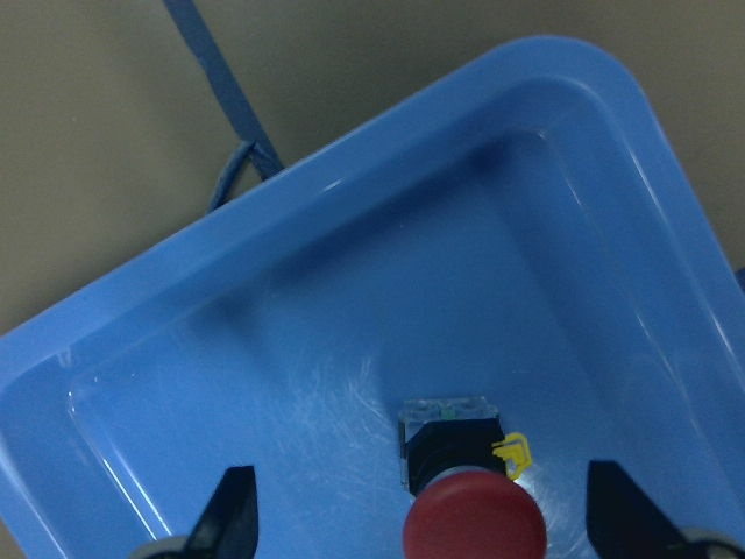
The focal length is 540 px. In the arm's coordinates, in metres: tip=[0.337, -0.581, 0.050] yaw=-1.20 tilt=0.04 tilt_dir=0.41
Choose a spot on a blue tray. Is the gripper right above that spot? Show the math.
Blue tray: at (503, 241)
Where the gripper would land: (417, 475)
Gap right in the picture ≈ 0.035 m
Gap up in the picture ≈ 0.069 m
Picture right, in the arm's axes = (cos(yaw), sin(yaw)) = (cos(-1.20), sin(-1.20)) = (0.362, -0.932)
Picture up, in the arm's axes = (-sin(yaw), cos(yaw)) = (0.932, 0.362)
Move = gap right * picture right + gap up * picture up = 0.035 * (0.362, -0.932) + 0.069 * (0.932, 0.362) = (0.077, -0.008) m
Target = tip + move = (0.337, -0.581) + (0.077, -0.008) = (0.414, -0.589) m
Length of the move = sqrt(0.077^2 + (-0.008)^2) = 0.077 m
Lined up (within 0.02 m)? 0.077 >= 0.02, so no
